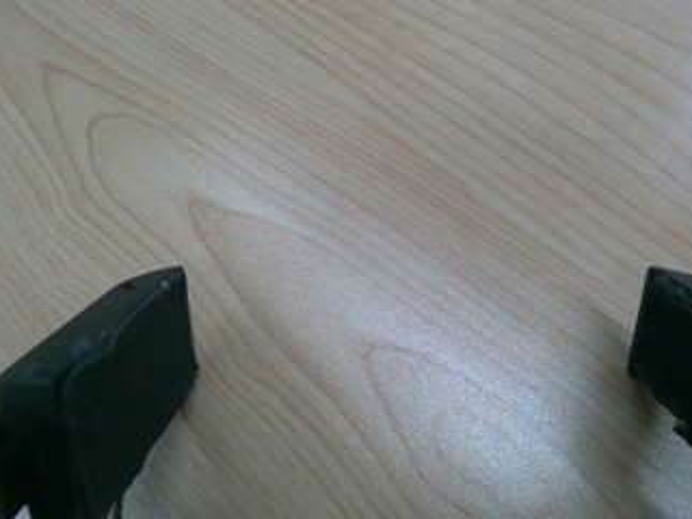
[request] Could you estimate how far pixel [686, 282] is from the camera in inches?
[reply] 2.8 in
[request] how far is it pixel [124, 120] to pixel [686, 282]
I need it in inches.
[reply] 5.4 in
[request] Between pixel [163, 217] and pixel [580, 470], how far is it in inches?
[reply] 4.2 in
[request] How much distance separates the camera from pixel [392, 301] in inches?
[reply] 4.1 in
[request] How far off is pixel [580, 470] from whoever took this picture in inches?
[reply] 3.4 in
